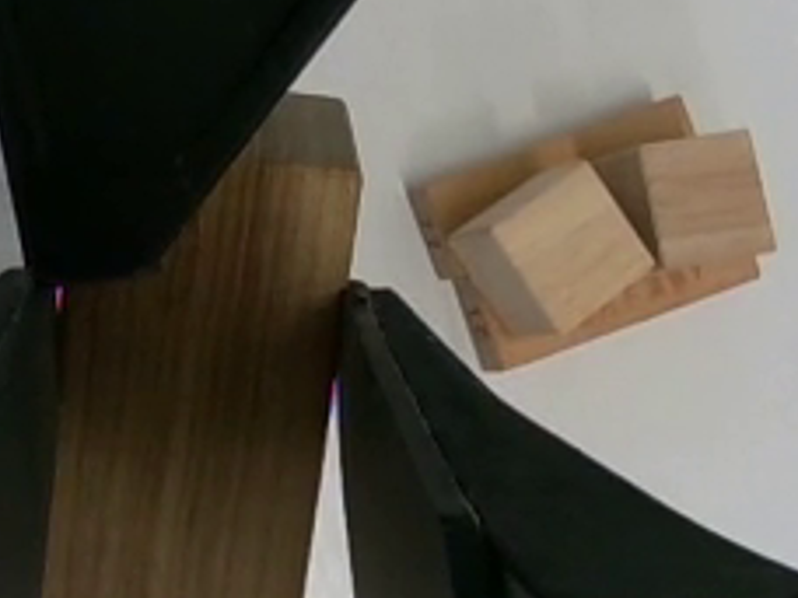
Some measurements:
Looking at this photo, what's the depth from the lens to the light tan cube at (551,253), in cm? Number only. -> 31.0
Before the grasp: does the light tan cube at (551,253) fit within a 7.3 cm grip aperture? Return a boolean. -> True
